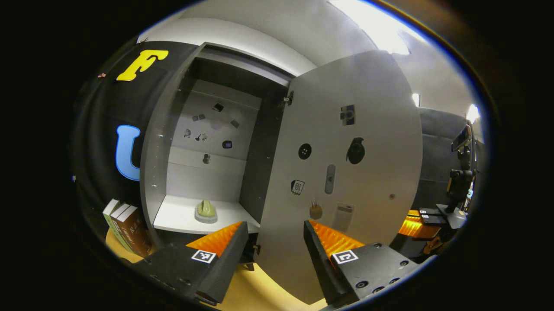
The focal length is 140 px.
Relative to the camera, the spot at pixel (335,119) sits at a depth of 27.0 cm.
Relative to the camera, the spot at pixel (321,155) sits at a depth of 28.1 cm.
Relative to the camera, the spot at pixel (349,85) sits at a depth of 24.7 cm.
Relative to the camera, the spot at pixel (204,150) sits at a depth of 55.2 cm.
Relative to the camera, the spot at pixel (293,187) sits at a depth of 32.8 cm.
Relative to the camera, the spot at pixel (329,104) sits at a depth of 28.9 cm.
